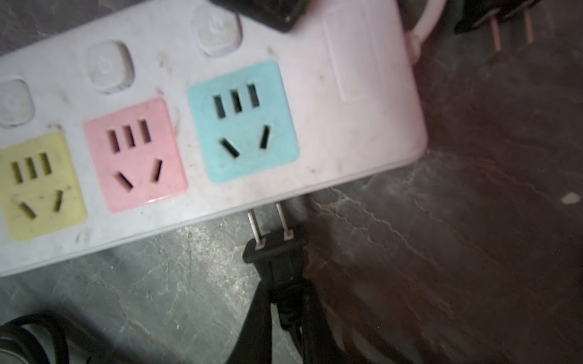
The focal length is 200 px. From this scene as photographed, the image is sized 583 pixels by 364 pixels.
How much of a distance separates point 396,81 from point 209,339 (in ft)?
0.469

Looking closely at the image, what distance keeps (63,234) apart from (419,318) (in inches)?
6.36

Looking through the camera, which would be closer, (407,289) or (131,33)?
(131,33)

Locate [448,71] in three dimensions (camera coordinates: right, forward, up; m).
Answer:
(0.075, 0.095, 0.046)

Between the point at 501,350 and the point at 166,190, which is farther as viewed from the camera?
the point at 501,350

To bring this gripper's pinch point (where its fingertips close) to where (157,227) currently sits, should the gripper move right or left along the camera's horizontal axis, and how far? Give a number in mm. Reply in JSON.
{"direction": "left", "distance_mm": 49}

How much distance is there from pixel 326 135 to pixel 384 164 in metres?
0.023

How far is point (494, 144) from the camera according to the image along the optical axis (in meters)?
0.096

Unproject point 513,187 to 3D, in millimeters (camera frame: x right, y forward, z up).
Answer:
(107, 97, -4)

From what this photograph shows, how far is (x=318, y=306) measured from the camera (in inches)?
2.94

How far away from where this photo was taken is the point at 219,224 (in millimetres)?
105

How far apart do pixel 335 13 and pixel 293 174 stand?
5.3 cm

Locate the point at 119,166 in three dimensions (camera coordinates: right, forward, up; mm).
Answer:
(-62, 76, 4)

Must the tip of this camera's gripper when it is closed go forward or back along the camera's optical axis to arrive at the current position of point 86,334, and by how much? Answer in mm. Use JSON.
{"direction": "forward", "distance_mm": 20}

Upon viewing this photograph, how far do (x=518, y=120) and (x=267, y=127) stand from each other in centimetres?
11.7

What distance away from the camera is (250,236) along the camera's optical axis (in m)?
0.104

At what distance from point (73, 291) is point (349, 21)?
0.183m

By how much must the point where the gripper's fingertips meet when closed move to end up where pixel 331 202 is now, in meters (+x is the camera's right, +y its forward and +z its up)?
(0.021, 0.007, 0.039)

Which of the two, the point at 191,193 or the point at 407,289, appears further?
the point at 407,289

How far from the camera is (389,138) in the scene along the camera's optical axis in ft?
0.236

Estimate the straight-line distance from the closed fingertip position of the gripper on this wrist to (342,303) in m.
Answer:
0.031

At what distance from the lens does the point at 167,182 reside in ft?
0.245

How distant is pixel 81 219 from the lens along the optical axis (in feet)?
0.255

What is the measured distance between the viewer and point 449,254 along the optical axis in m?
0.100

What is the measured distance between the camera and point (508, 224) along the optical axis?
0.098m
